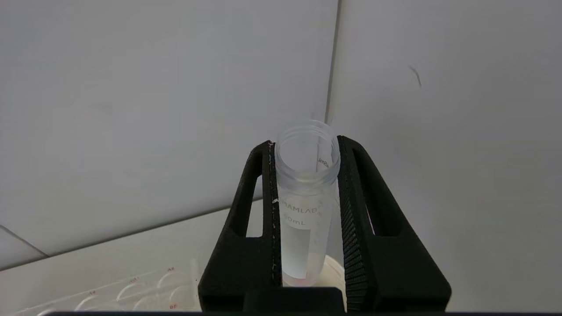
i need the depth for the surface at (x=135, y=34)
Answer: About 23.3 cm.
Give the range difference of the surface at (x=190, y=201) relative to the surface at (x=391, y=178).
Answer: About 12.9 cm.
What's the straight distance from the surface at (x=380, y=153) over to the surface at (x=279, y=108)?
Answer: About 13.0 cm.
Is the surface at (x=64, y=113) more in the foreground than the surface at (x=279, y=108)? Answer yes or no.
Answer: Yes.
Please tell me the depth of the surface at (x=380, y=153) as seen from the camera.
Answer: About 27.3 cm.
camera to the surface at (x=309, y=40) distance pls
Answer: About 29.3 cm.
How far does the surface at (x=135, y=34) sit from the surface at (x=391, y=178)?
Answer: About 25.6 cm.
